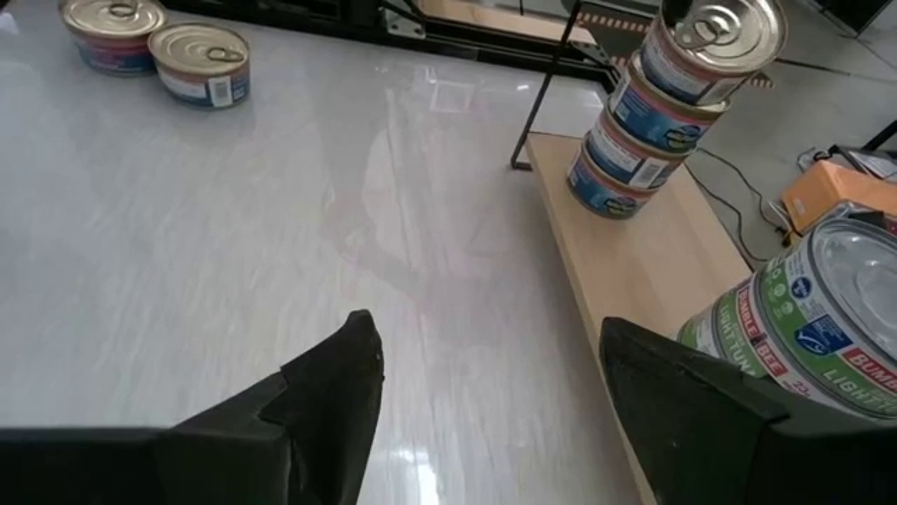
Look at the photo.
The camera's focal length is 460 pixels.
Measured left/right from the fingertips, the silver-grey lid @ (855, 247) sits 17.1 cm right.
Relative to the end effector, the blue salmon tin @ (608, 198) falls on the right.
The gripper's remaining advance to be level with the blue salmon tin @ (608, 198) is 31.1 cm.
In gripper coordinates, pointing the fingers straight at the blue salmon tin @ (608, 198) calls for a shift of 12.5 cm right and 4.1 cm down.
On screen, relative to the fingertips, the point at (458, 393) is lower.
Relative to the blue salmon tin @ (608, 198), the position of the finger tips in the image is lower.
